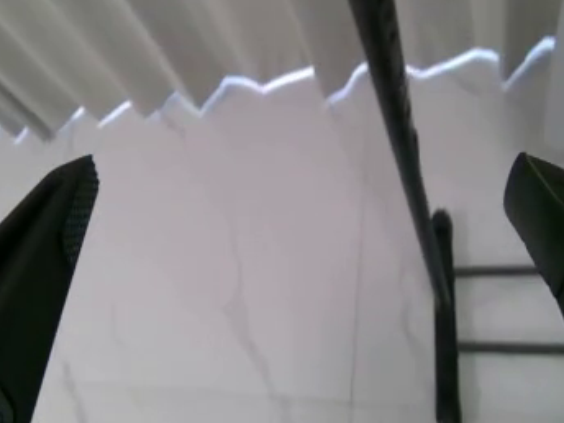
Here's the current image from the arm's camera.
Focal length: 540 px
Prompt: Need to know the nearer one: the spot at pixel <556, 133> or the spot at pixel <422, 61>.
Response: the spot at pixel <556, 133>

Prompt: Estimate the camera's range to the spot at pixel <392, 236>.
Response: 114.0 cm

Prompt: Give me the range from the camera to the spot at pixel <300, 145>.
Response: 133.8 cm

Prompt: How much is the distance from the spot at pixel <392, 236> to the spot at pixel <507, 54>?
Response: 50.1 cm

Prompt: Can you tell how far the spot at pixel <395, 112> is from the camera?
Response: 51.7 cm

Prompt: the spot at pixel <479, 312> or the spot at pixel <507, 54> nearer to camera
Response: the spot at pixel <479, 312>

